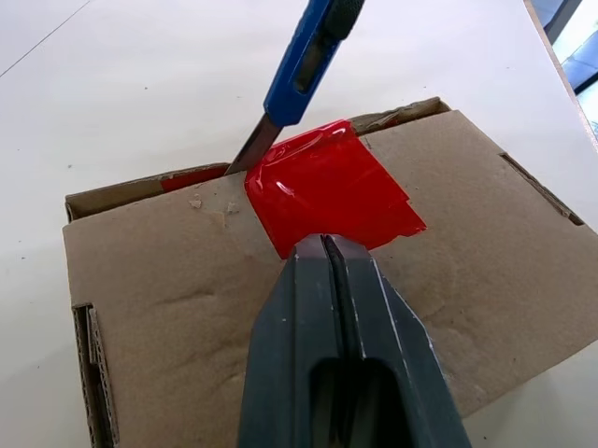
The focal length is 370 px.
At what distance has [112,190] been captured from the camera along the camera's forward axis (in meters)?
0.119

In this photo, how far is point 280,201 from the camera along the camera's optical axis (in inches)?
4.55

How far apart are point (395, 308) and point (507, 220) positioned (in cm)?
6.9

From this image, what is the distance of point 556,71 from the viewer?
281 millimetres

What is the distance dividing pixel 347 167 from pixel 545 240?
64 millimetres

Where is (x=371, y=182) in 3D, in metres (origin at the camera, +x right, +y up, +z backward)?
(0.025, 0.014, -0.121)

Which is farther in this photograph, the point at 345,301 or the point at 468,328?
the point at 468,328

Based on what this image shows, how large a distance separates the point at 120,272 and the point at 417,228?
8.5 centimetres

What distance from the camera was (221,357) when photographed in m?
0.087

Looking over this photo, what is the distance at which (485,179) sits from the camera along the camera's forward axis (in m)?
0.124

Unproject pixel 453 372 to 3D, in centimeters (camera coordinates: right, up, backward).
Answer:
(3.8, -3.6, -8.8)

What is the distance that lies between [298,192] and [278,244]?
0.019 metres

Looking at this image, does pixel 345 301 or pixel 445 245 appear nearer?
pixel 345 301

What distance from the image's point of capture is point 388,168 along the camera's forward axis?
0.125 metres

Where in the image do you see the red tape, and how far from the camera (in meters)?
(329, 191), 0.118 meters

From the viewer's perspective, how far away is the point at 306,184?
0.119 meters

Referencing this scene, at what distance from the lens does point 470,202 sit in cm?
11.8

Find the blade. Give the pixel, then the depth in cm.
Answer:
(250, 150), 11.7 cm
